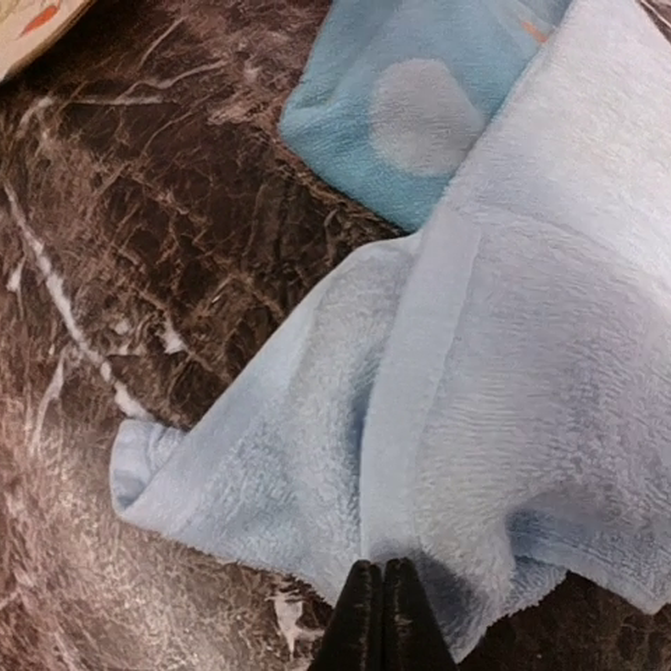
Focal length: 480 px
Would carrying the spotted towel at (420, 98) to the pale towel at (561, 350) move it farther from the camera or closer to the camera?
closer
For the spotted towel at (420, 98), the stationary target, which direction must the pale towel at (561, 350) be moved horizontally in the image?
left
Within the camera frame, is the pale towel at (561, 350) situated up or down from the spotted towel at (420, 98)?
down
